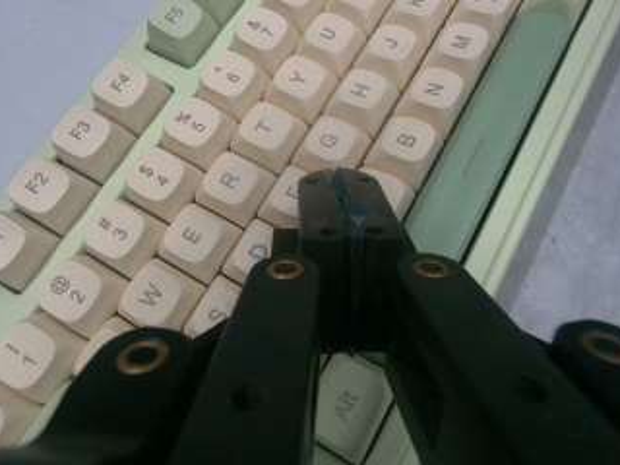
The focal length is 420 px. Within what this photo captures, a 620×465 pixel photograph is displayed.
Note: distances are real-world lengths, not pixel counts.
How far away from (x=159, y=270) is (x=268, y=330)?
0.194 feet

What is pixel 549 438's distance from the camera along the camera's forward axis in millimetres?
46

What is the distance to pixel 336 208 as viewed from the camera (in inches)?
3.59

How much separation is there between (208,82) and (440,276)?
3.56 inches

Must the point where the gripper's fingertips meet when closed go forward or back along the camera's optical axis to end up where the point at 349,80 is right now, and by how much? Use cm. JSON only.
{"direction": "forward", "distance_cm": 1.8}

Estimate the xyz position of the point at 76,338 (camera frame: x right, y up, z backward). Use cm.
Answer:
(-6.2, -2.8, -11.0)

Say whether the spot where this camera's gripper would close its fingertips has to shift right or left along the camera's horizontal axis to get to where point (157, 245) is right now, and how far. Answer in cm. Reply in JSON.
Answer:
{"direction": "left", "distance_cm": 4.7}

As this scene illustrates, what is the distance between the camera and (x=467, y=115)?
4.85 inches

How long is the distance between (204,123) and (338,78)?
43mm

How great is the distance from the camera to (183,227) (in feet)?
0.38

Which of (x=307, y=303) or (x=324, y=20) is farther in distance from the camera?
(x=324, y=20)

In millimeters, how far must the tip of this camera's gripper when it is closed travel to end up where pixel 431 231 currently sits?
26

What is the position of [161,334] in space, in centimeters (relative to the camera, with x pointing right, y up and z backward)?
(-2.3, -1.6, -6.5)

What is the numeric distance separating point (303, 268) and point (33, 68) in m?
0.18

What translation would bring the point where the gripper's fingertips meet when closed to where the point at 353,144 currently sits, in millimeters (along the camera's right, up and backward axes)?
(7, 20, -11)

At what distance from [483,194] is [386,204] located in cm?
3.4

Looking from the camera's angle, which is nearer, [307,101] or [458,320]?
[458,320]

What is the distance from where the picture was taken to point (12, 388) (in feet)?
0.34

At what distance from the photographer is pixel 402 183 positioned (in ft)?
0.37

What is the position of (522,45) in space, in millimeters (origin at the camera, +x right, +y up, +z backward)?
(63, 56, -124)

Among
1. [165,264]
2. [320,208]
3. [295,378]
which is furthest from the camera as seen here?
[165,264]

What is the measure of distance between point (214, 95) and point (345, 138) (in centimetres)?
4.2

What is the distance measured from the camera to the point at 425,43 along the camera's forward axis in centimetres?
13.1

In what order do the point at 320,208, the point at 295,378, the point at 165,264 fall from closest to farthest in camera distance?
1. the point at 295,378
2. the point at 320,208
3. the point at 165,264

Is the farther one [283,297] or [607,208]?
[607,208]

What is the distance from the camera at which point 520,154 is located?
0.391ft

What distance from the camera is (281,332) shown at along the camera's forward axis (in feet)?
0.20
